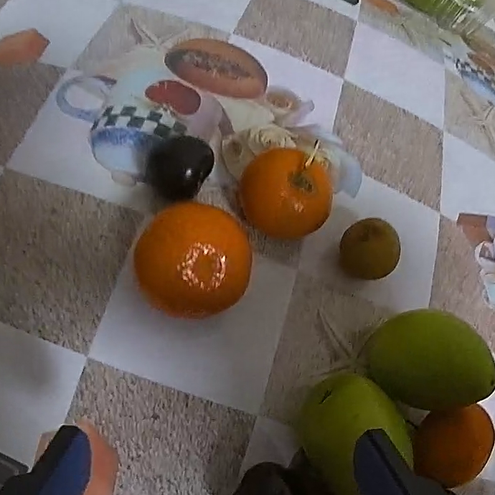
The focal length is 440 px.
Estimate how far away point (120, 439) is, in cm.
15.2
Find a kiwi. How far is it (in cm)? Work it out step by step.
Position in the image: (371, 247)
Edges: (370, 218), (370, 279)
Size in the image = 279 - 218 = 61 px
Physical size ≈ 2.5 cm
Depth = focal length · physical size / size in the image = 440 · 2.5 / 61 = 18.0 cm
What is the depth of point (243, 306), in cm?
17.3
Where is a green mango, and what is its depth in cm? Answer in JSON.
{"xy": [431, 361], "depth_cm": 14.1}
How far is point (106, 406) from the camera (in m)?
0.154
